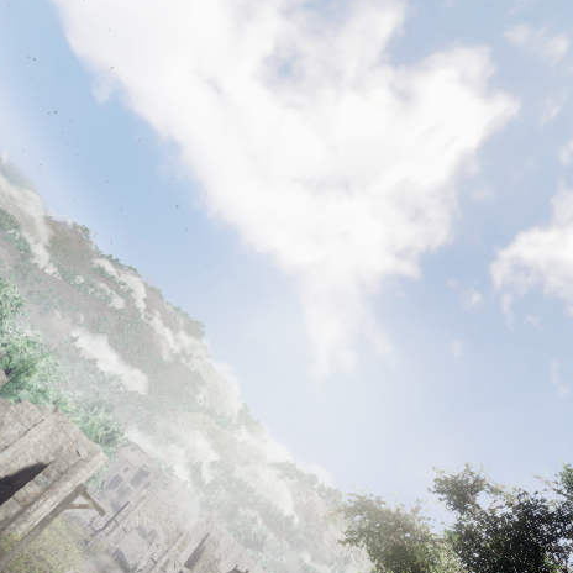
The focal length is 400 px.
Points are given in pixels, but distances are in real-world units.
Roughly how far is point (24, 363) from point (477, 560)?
3618cm

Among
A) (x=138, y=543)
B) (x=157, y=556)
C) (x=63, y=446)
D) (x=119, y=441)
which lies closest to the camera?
(x=63, y=446)

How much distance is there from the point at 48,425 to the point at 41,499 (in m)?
9.35

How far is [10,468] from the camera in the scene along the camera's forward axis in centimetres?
2966

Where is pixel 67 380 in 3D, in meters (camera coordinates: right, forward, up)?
(-20.26, 37.74, -8.87)

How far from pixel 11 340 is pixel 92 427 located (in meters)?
10.8

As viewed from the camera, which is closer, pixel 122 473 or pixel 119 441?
pixel 119 441

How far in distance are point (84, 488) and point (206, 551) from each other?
24.3 m

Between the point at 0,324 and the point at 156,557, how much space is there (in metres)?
29.0

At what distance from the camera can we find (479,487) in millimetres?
11572

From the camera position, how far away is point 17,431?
30738 mm

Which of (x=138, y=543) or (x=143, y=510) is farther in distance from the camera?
(x=138, y=543)

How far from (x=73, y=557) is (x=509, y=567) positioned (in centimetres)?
2985

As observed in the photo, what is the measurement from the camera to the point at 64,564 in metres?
26.0

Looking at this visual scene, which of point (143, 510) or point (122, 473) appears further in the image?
point (122, 473)

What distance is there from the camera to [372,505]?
9.28 meters

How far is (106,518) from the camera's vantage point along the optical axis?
66.1 m

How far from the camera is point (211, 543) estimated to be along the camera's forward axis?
1390 inches

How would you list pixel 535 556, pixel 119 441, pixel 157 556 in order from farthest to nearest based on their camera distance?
1. pixel 157 556
2. pixel 119 441
3. pixel 535 556

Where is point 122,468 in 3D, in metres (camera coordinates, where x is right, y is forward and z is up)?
(-31.22, 77.12, -35.21)

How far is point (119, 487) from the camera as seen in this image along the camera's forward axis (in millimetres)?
75248

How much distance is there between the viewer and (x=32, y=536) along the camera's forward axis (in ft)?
47.9

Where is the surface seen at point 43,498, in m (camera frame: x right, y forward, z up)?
(-13.84, 23.19, -12.20)
